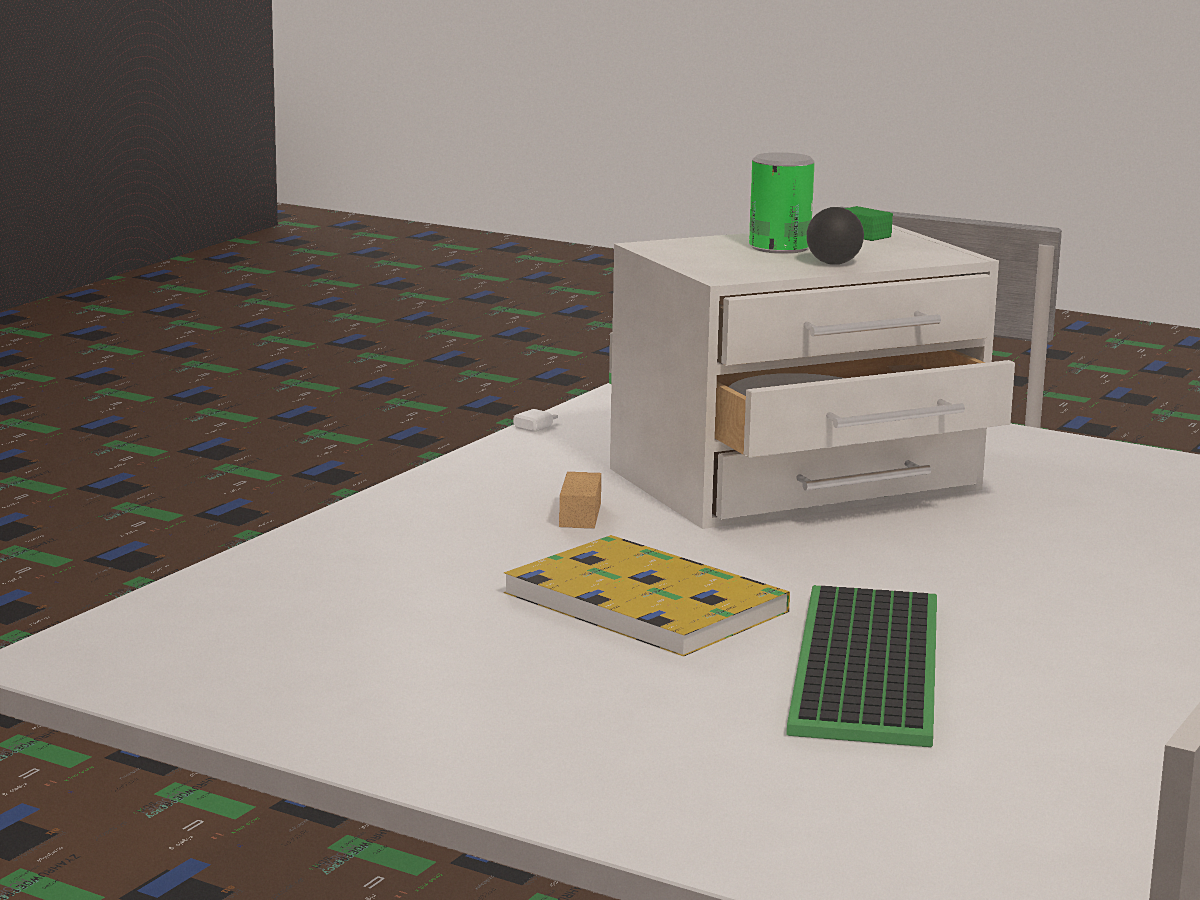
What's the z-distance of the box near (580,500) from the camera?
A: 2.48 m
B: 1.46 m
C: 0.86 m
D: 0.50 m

A

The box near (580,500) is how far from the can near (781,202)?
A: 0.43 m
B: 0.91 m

A

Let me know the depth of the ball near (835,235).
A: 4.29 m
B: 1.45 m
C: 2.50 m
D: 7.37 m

C

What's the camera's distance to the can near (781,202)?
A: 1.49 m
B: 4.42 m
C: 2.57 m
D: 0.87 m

C

